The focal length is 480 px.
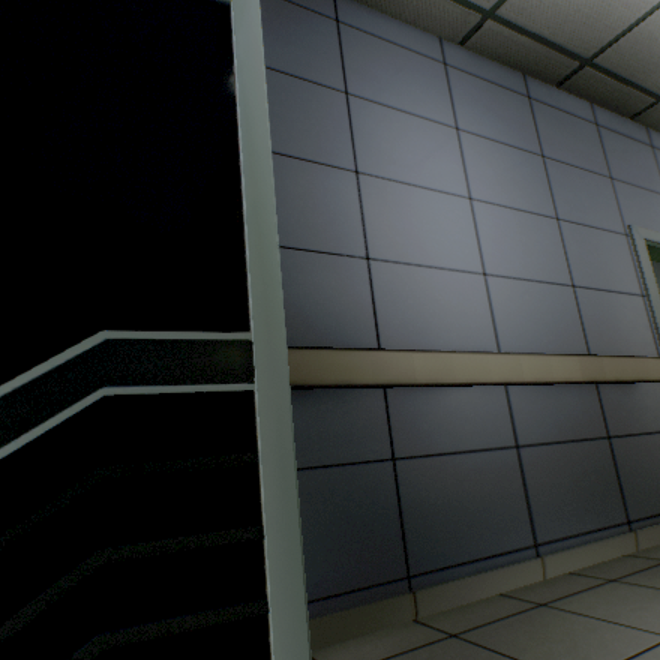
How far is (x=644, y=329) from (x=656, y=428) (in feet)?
2.34

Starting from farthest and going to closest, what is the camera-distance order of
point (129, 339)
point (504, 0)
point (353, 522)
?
point (504, 0) > point (353, 522) > point (129, 339)

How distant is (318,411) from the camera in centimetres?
204

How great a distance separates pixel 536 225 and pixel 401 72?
1.29 m

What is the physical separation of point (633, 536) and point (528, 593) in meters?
1.05

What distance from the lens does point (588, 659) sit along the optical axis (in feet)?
4.94

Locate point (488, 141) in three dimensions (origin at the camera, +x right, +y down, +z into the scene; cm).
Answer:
(103, -122, 319)

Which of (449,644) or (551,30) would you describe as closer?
(449,644)

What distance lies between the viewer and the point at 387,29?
9.80ft

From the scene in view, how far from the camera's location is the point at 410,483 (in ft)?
7.12

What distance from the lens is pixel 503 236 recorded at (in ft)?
9.83

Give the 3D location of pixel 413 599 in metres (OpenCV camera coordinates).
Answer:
(0.35, 1.13, 2.00)

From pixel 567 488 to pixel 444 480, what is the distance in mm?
881

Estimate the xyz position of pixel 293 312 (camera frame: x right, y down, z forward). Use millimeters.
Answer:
(-165, -73, 2111)

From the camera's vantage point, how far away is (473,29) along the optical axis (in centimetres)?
322

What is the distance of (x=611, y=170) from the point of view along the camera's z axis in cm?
391

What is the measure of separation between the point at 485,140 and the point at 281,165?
1.58 metres

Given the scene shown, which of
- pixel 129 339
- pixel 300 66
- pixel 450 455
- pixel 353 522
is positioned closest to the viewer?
pixel 129 339

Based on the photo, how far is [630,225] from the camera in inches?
149

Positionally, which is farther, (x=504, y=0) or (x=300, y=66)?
(x=504, y=0)

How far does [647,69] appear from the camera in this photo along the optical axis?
3.75 meters

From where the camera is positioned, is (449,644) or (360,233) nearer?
(449,644)

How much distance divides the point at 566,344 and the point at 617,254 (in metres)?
1.09
